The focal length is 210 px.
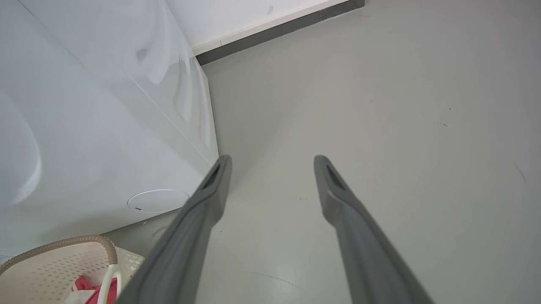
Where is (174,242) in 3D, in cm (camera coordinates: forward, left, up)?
(6.6, 3.0, -3.0)

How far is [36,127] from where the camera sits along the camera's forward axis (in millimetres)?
227

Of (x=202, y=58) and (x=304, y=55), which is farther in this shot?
(x=202, y=58)

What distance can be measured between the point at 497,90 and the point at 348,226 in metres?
0.721

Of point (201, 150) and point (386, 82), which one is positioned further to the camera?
point (386, 82)

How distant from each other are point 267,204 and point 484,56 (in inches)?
29.42

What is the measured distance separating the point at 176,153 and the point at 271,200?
0.242 meters

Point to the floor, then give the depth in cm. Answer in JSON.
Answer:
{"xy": [272, 162], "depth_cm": 53.9}

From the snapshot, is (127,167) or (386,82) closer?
(127,167)

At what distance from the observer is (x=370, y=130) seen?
1.726 feet

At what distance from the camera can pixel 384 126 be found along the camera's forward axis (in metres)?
0.524

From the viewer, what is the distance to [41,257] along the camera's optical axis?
0.365 meters

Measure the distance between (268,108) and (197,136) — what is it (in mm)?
266

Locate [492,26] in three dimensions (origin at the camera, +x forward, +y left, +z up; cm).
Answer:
(63.3, -72.8, 39.3)

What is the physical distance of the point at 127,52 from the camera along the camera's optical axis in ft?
0.946

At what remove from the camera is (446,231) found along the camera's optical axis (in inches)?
14.73

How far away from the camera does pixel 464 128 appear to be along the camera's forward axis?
0.472 metres

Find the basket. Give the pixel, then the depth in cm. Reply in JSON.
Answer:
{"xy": [63, 245], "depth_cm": 35.4}

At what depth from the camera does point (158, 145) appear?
30.4cm
